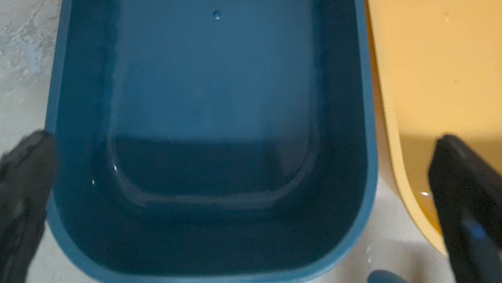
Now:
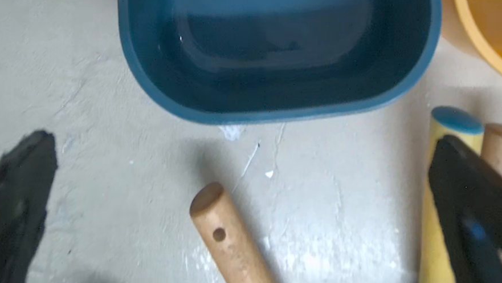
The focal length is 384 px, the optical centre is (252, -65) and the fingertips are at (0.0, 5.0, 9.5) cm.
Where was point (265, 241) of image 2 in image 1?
out of view
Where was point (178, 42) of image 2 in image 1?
[107, 166]
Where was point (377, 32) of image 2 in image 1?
[319, 175]
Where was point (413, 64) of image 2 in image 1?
[352, 222]
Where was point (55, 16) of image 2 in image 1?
out of view
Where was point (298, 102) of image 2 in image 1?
[226, 264]
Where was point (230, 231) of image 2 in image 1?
out of view
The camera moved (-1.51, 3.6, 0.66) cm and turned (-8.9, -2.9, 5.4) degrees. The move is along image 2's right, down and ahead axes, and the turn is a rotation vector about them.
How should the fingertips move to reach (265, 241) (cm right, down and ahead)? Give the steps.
In image 1: out of view, so can't triangulate
Depth by eye ≈ 23.2 cm
Right of the camera ≈ 0.8 cm
Down from the camera ≈ 17.3 cm
Offset = (right, down, depth) − fingertips = (0.8, 17.3, 23.2) − (0.0, 5.0, 9.5) = (0.8, 12.3, 13.7) cm
Between the fingers? no
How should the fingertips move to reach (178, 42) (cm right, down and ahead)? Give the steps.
In image 1: (107, 166)
Lens distortion: small, but non-square pixels can throw off triangulation
Depth by eye ≈ 24.5 cm
Right of the camera ≈ -4.7 cm
Down from the camera ≈ 6.4 cm
Offset = (right, down, depth) − fingertips = (-4.7, 6.4, 24.5) − (0.0, 5.0, 9.5) = (-4.7, 1.4, 15.0) cm
Between the fingers? no
